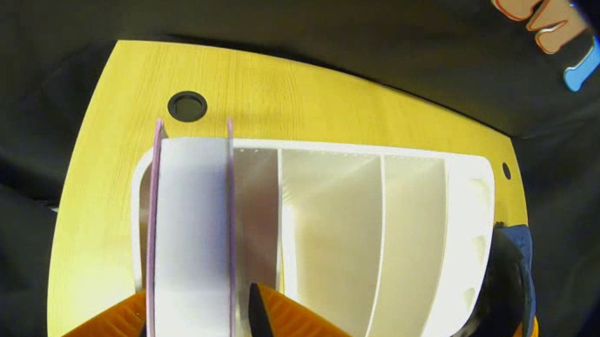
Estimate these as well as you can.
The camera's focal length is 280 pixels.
What's nearer the camera in this picture, point [434, 115] or point [202, 230]? Answer: Point [202, 230].
How far does the camera sit from point [439, 240] in inches? Answer: Roughly 9.7 inches.
What's the spatial distance between point [439, 240] and point [202, 230] in inches? Answer: Roughly 9.4 inches.
Need depth of point [422, 236] from the camera. Measure in inches. Answer: Roughly 10.3 inches.
